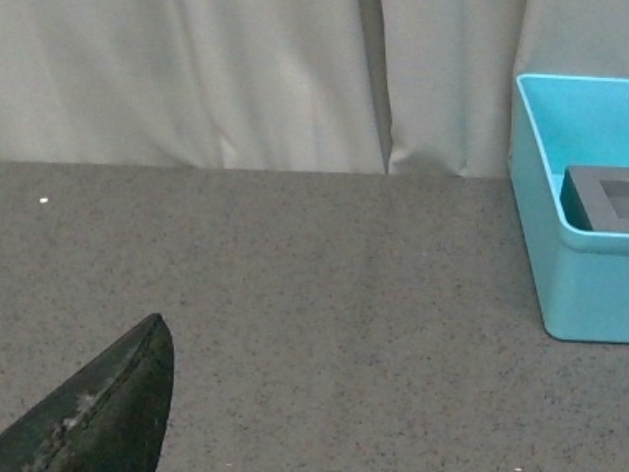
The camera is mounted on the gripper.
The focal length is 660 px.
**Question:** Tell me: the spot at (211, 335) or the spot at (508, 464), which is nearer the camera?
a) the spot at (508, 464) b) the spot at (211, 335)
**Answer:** a

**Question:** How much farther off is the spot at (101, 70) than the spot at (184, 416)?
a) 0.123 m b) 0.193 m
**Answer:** b

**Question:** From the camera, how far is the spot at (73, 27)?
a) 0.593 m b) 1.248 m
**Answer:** a

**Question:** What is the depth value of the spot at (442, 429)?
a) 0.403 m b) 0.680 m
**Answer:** a

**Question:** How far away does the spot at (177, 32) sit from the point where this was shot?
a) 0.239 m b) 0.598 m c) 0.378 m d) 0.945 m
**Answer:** b

